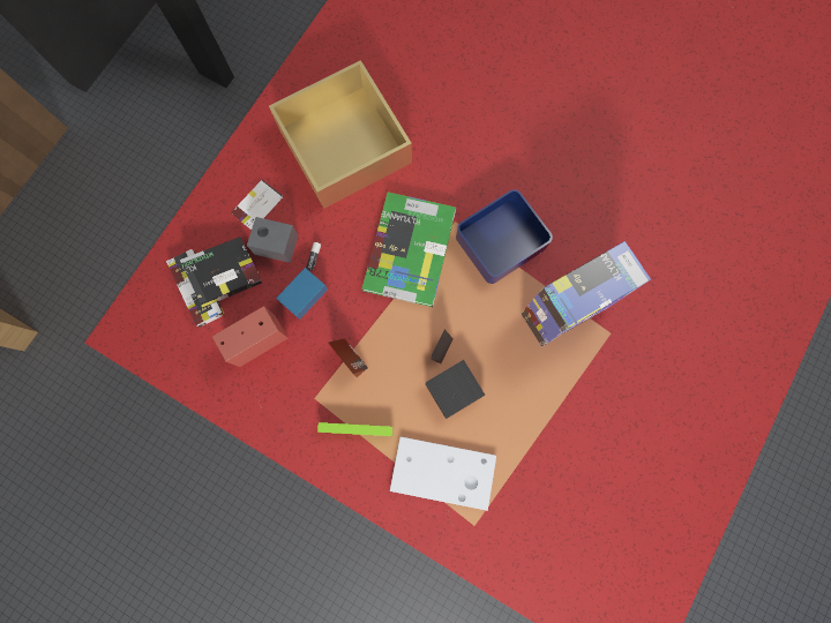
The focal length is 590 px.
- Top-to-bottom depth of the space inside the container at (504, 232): 4 centimeters
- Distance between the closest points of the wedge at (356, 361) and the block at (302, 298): 8 centimeters
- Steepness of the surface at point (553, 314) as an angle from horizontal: 89°
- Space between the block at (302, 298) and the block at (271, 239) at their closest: 4 centimeters
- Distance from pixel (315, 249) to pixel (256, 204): 15 centimeters
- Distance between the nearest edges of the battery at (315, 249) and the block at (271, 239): 3 centimeters
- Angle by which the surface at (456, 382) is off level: 0°
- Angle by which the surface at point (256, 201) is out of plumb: 90°
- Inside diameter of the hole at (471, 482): 2 centimeters
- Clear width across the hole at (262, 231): 2 centimeters
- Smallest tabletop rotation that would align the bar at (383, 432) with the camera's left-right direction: 3°
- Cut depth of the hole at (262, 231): 1 centimeter
